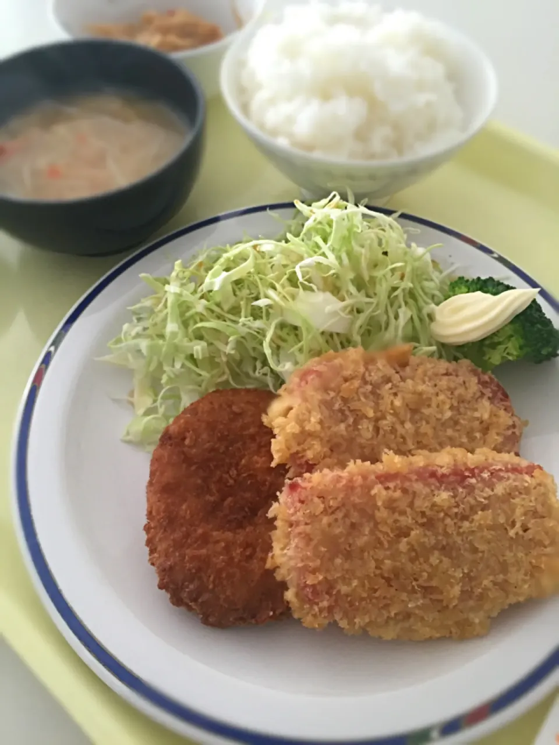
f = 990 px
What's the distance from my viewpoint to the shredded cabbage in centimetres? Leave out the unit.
38.6
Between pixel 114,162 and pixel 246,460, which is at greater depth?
pixel 114,162
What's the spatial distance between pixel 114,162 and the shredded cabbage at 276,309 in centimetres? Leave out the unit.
10.5
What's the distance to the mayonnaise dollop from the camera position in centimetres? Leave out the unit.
38.4
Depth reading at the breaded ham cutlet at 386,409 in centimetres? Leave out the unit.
35.7
